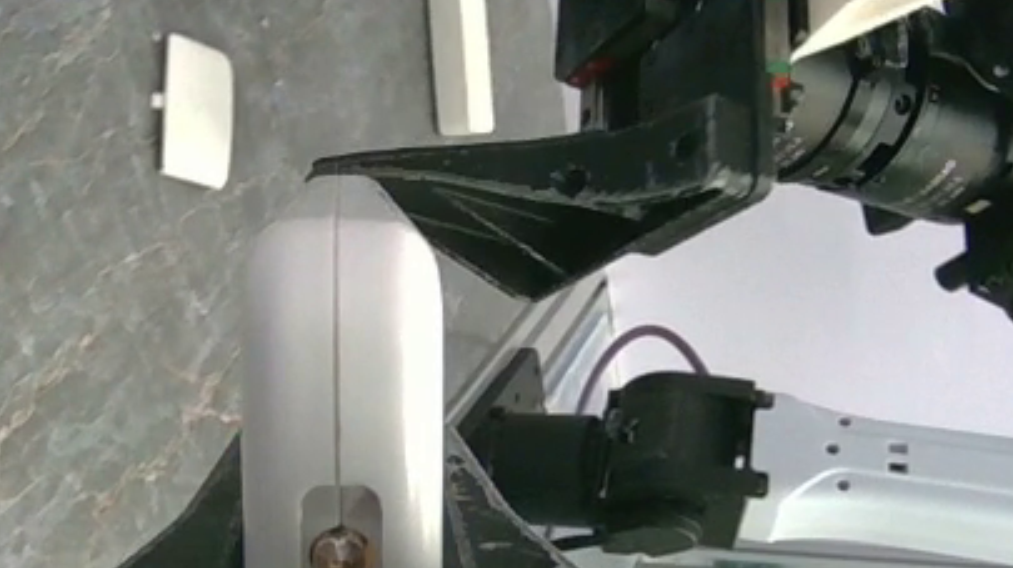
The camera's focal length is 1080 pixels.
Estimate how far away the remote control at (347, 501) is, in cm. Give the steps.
True size ≈ 1.6 cm
Opposite edges: (244, 499), (444, 504)
Apparent size = √((444 − 244)² + (504 − 499)²) = 200 px
Distance from the camera = focal length × true size / apparent size = 1080 × 1.6 / 200 = 8.6 cm
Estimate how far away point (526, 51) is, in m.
0.720
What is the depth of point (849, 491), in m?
0.505
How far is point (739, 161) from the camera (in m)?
0.251
